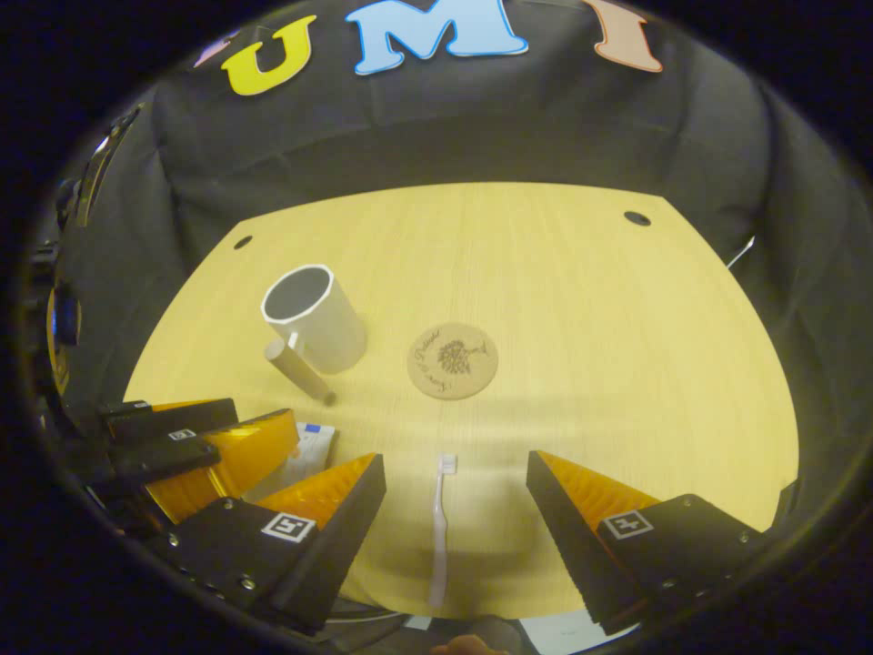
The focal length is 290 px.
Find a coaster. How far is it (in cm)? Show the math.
Location: (452, 360)
Endpoints: (407, 361), (497, 361)
Size in the image = 497 - 407 = 90 px
Physical size ≈ 9.3 cm
Distance from the camera = focal length × physical size / size in the image = 290 × 9.3 / 90 = 30.0 cm
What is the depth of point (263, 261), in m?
0.478
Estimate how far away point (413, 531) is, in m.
0.195
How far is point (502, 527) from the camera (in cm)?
19.4
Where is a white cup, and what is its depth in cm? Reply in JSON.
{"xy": [331, 321], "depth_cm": 24.9}
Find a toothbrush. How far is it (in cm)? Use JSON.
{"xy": [447, 462], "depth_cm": 23.4}
